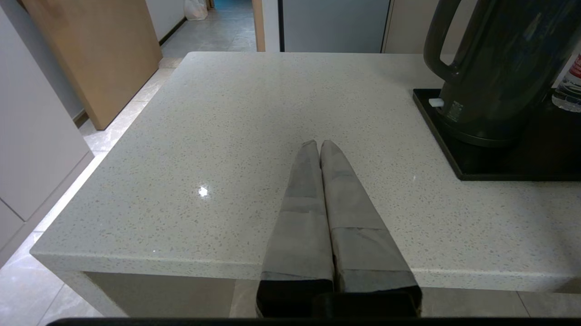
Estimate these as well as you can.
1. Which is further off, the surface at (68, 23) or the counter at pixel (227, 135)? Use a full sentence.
In this photo, of the surface at (68, 23) and the counter at pixel (227, 135), the more distant one is the surface at (68, 23).
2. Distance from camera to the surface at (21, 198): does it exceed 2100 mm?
No.
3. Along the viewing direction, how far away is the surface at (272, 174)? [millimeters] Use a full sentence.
The range from the camera to the surface at (272, 174) is 438 mm.
